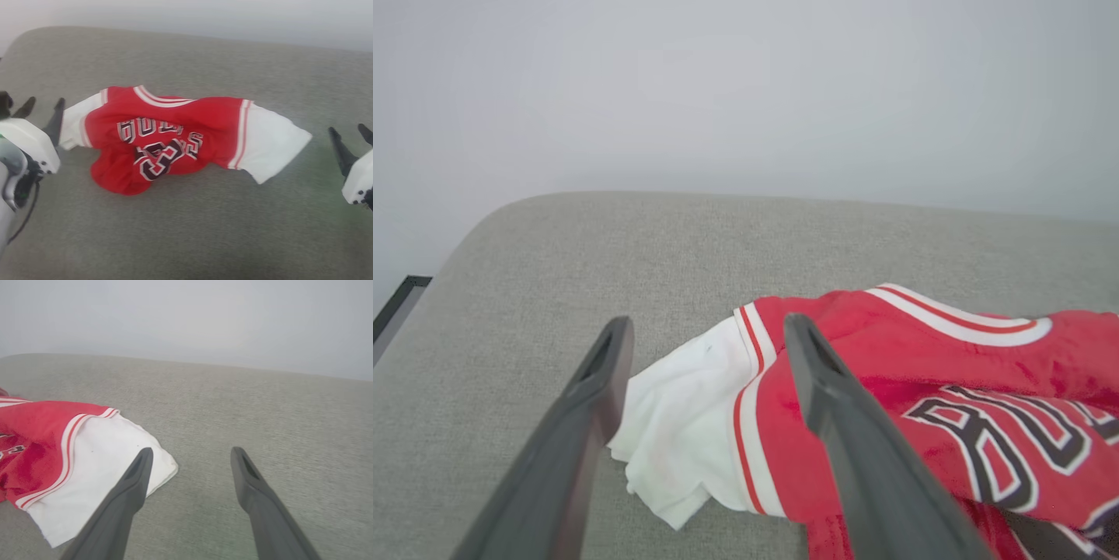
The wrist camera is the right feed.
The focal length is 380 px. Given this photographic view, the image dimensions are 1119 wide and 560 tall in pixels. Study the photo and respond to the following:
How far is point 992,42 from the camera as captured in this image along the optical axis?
0.415 metres

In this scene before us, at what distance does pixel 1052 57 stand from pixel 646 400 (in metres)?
0.549

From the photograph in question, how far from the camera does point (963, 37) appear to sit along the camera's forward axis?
410mm

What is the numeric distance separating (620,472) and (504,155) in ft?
1.530

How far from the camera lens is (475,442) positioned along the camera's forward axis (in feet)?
0.704

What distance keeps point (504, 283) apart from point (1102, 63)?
666 mm

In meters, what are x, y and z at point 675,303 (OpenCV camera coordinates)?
(-0.054, 0.019, 0.290)

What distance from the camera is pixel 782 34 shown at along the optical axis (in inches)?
15.69

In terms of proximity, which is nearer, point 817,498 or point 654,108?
point 817,498

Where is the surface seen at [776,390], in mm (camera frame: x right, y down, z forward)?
(14, 55, 192)

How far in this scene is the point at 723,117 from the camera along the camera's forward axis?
0.461 meters

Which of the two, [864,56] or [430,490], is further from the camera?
[864,56]

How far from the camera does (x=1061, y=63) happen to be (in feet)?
1.424

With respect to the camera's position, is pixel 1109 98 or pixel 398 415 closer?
pixel 398 415

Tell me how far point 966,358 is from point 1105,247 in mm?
261

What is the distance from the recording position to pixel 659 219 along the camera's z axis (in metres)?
0.366

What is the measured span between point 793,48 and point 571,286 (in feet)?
1.115

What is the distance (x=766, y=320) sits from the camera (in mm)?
258

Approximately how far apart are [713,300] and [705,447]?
123 mm

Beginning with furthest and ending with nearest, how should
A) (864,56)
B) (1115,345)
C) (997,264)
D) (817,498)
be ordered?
(864,56), (997,264), (1115,345), (817,498)

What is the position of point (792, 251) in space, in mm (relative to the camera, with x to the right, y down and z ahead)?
(39, -25, 334)

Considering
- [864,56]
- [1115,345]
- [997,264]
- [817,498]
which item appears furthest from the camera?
[864,56]

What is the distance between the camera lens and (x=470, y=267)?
32.0cm
